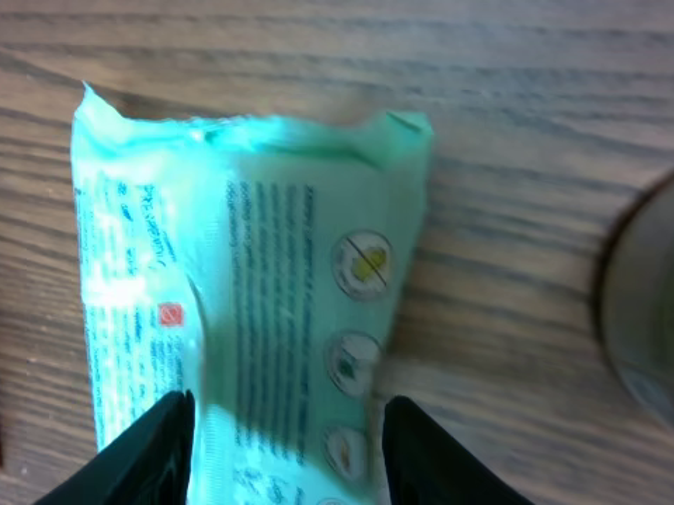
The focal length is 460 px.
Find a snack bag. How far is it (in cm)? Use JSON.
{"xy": [250, 212], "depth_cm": 9.2}
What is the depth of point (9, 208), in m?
0.129
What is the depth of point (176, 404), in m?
0.085
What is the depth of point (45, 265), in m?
0.130
